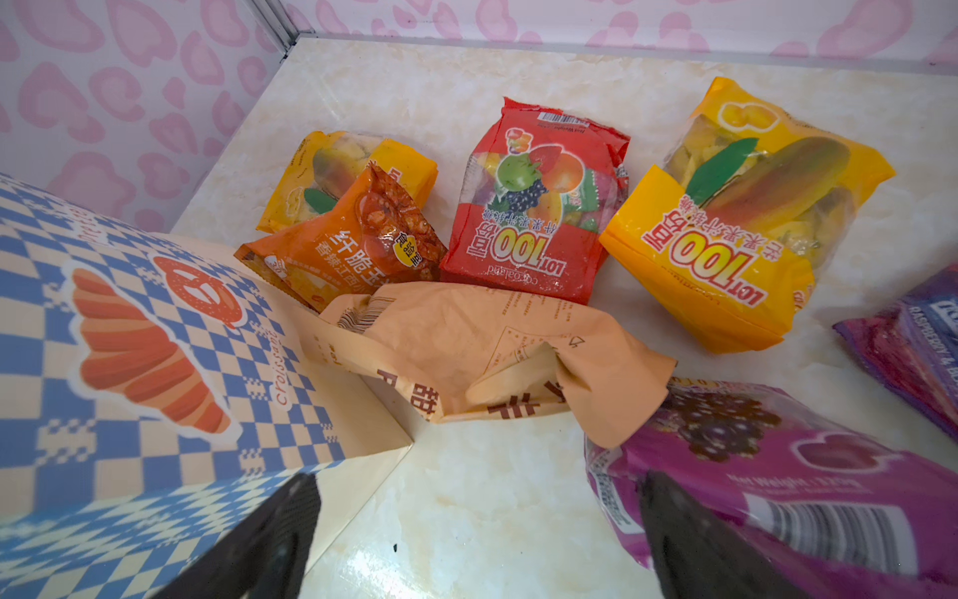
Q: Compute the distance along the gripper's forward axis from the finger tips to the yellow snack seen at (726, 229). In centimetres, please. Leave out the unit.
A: 15.2
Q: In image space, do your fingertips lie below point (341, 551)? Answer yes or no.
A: No
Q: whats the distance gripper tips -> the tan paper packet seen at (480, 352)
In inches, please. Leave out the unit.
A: 4.5
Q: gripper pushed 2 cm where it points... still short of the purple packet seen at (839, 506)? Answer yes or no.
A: No
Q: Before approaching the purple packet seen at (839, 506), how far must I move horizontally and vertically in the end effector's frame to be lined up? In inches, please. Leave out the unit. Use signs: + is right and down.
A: 4.9, 0.8
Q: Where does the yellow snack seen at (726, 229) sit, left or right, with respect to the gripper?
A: right
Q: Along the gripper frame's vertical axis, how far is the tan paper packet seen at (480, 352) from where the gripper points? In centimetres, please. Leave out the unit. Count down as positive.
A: 3.3
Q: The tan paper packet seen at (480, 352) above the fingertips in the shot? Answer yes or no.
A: Yes
